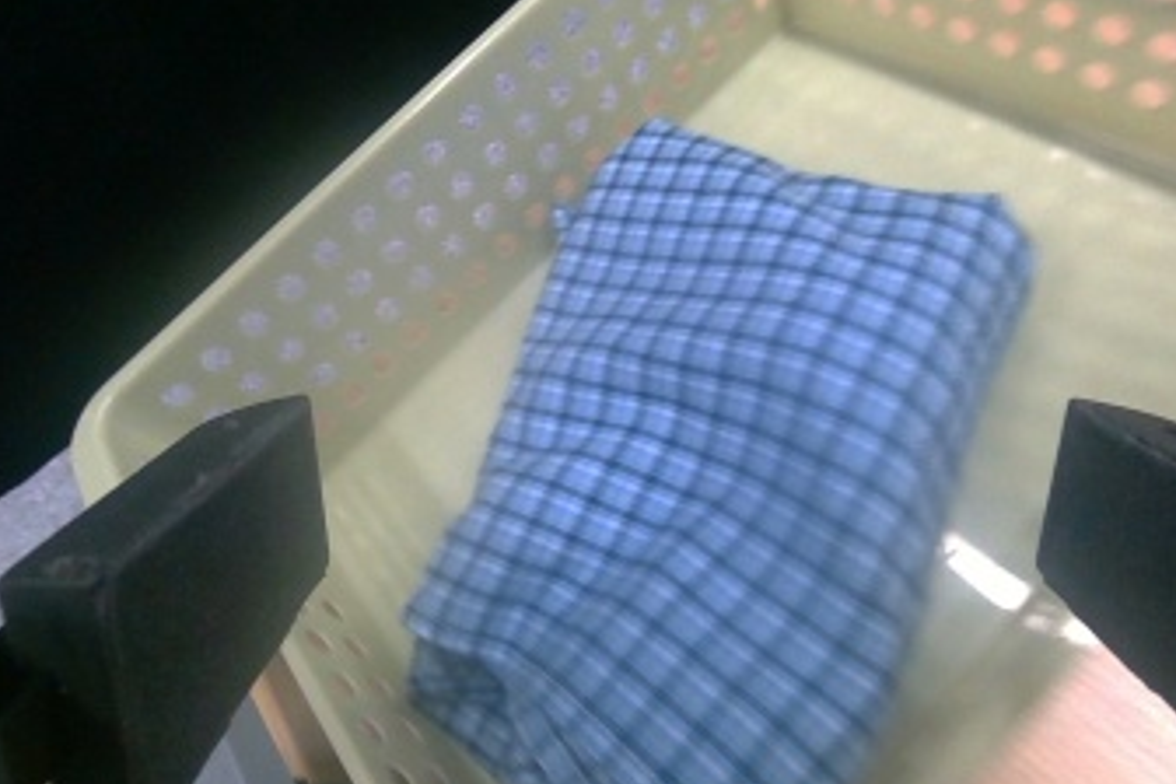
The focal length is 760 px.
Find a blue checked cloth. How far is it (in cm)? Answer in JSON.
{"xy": [666, 607], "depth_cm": 18.0}
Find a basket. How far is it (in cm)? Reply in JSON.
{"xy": [1149, 113], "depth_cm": 21.4}
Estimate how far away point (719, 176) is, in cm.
21.9
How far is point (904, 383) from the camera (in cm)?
17.1
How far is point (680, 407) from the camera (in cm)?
19.8
